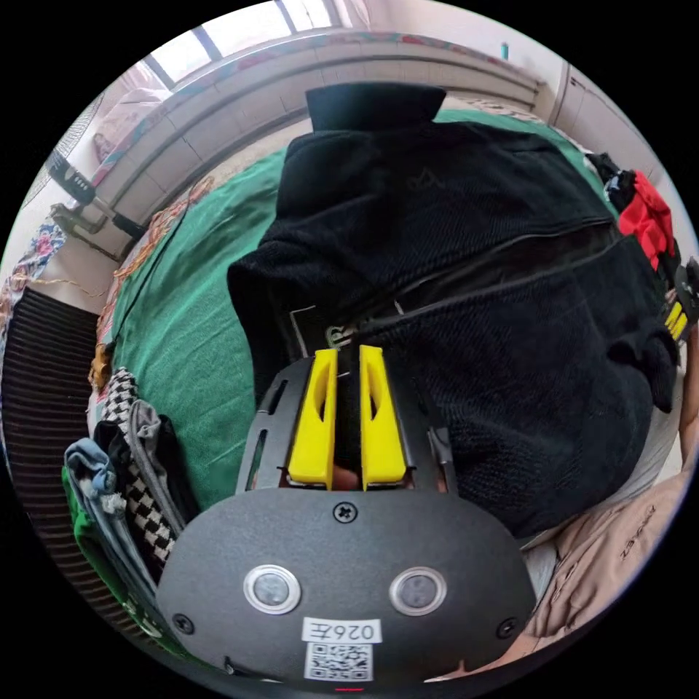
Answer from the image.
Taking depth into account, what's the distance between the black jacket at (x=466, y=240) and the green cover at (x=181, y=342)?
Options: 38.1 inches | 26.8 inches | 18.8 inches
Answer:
18.8 inches
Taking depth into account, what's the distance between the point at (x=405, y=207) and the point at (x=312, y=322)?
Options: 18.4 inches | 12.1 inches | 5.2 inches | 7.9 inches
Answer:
7.9 inches
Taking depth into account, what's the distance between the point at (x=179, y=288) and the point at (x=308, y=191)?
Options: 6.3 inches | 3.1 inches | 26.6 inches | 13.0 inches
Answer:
13.0 inches
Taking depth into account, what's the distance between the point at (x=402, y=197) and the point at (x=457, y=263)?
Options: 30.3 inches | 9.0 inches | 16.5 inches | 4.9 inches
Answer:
4.9 inches
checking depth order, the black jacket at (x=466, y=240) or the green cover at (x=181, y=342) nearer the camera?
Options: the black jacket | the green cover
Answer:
the black jacket
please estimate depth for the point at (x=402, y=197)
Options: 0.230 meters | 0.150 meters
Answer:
0.230 meters
